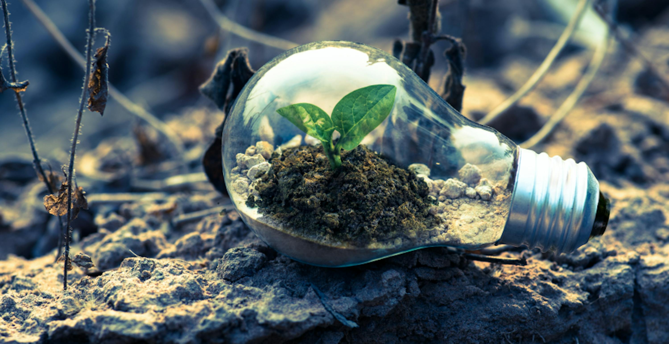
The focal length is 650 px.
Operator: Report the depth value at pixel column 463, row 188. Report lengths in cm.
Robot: 17.6 cm.
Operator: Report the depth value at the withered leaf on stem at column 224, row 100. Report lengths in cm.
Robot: 20.6 cm.
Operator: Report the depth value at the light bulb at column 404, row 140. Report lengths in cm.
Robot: 18.1 cm.
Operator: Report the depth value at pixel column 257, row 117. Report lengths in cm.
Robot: 17.8 cm.
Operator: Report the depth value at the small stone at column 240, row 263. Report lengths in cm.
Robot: 17.2 cm.
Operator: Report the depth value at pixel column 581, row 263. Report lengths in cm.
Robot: 19.9 cm.
